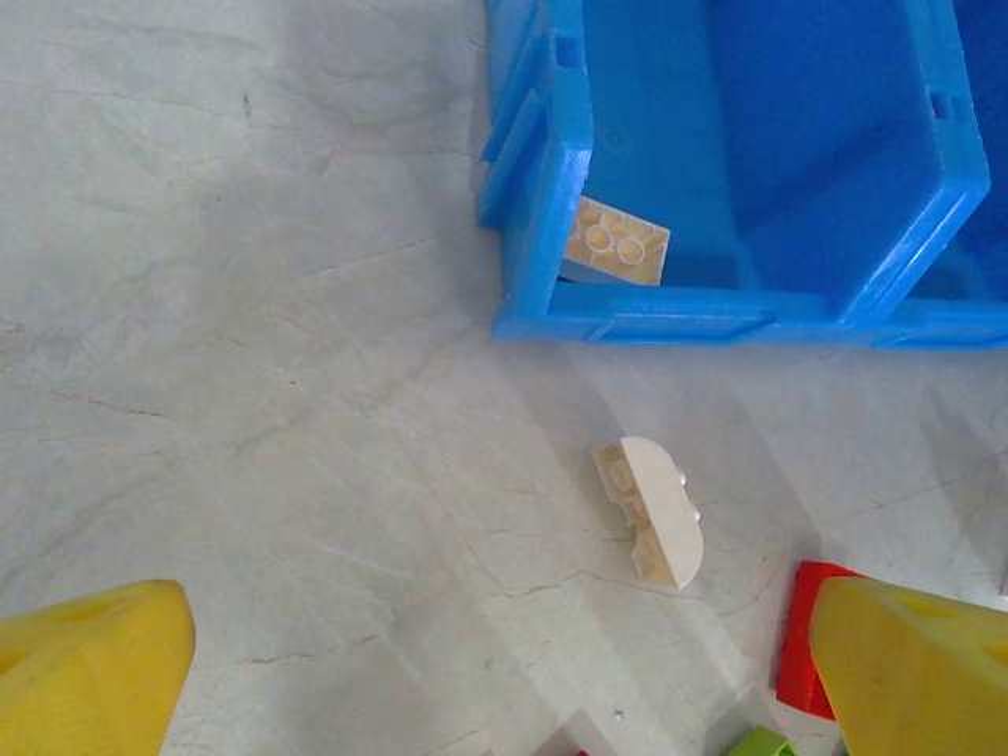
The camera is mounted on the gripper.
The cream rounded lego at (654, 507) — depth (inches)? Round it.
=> 10
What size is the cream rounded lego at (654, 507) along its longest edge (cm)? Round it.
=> 6
